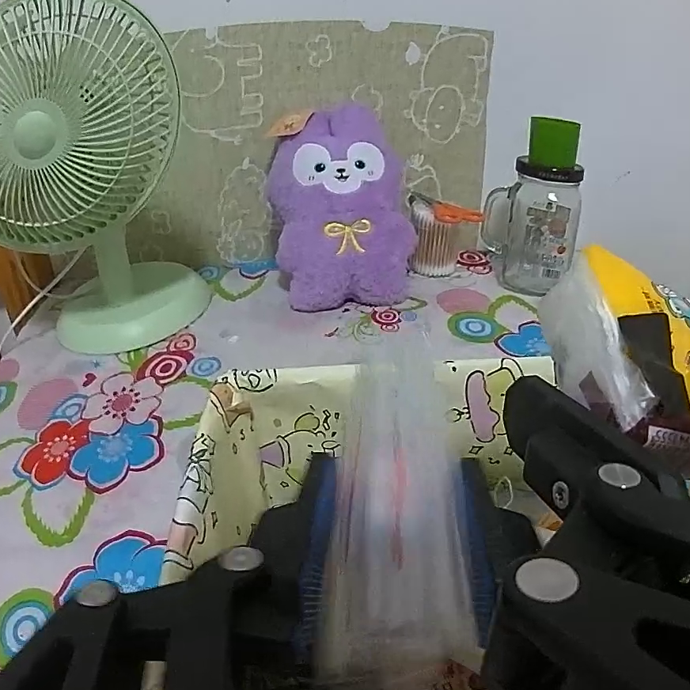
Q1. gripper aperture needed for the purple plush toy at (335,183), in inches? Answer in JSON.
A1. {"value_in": 4.7}

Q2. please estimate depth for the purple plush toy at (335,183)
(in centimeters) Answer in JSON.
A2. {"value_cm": 44.2}

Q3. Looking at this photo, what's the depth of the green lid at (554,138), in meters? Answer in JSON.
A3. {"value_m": 0.426}

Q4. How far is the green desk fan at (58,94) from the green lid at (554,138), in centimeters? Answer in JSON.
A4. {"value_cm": 42.9}

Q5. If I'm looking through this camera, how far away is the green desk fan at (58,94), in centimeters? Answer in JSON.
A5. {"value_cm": 24.5}

